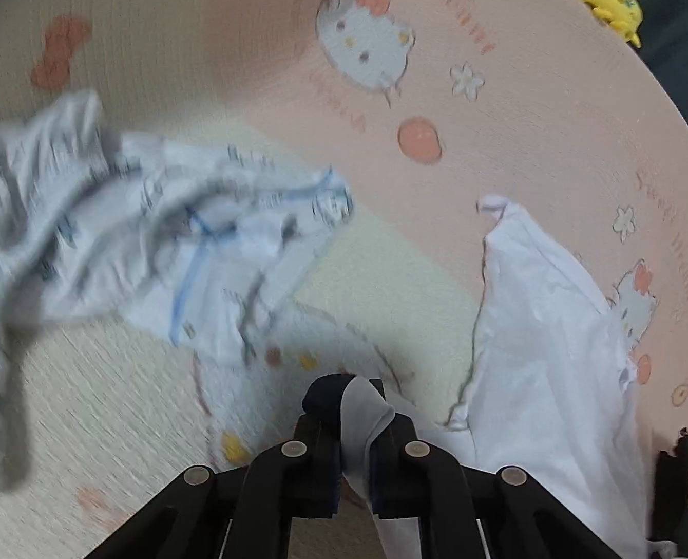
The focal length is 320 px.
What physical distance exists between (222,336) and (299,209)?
0.12 meters

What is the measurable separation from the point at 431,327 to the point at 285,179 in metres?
0.15

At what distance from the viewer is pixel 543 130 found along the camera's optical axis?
338 millimetres

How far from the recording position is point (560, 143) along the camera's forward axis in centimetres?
33.4

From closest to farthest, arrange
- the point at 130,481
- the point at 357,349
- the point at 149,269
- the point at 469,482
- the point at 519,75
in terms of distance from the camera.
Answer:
the point at 469,482
the point at 130,481
the point at 149,269
the point at 357,349
the point at 519,75

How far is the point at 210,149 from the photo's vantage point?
19.4cm

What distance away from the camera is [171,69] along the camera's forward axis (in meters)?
0.19

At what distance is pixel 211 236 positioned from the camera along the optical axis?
0.550 feet

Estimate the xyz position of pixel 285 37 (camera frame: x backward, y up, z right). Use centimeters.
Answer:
(-28.4, 28.3, -7.0)

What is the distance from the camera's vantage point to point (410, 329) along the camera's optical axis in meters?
0.21

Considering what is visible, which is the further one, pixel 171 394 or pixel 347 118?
pixel 347 118

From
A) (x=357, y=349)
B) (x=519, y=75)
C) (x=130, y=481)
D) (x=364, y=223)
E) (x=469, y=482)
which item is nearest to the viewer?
(x=469, y=482)

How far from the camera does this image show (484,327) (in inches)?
9.34

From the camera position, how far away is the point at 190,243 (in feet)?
0.51

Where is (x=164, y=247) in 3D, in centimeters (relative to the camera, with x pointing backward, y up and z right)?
(-14.8, 1.8, -9.5)

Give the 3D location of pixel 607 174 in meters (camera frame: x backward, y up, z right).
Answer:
(-0.321, 0.163, 0.377)

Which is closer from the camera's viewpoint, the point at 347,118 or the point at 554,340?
the point at 554,340

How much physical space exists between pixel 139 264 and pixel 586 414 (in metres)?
0.41

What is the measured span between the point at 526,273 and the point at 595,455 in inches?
8.98

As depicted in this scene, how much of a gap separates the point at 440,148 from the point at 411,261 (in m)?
0.22

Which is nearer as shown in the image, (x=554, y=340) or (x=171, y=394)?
(x=171, y=394)

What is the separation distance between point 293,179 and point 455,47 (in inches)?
13.23

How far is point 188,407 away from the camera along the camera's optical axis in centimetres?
11.9
